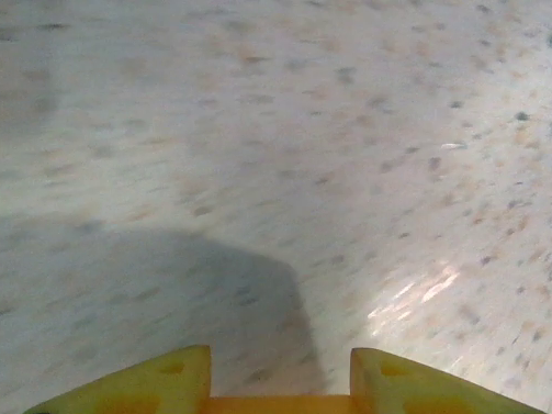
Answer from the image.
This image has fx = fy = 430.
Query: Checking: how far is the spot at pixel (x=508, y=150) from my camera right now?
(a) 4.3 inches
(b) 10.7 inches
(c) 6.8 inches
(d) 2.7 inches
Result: (a) 4.3 inches
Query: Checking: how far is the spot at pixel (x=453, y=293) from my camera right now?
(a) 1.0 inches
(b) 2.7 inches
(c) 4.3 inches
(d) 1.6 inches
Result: (c) 4.3 inches
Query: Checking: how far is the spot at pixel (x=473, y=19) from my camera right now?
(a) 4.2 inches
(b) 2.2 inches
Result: (a) 4.2 inches
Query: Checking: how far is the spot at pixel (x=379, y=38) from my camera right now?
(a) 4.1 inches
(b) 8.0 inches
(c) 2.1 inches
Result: (a) 4.1 inches
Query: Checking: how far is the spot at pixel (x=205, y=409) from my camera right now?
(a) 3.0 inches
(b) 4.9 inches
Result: (a) 3.0 inches
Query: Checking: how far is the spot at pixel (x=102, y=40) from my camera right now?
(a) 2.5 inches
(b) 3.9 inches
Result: (b) 3.9 inches
